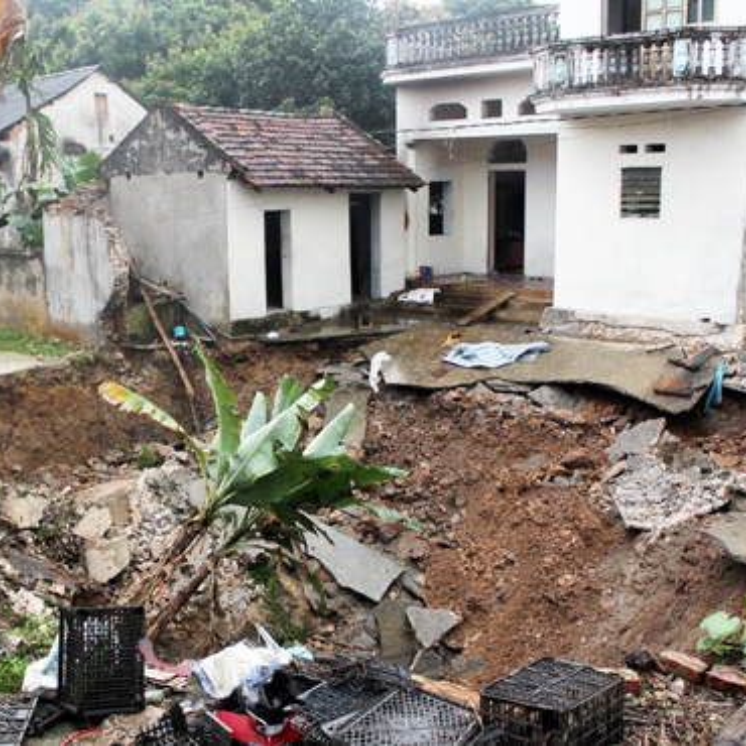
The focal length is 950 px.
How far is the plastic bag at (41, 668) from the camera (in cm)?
591.4
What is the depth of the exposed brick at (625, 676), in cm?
614.5
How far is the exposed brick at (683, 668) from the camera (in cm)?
650.2
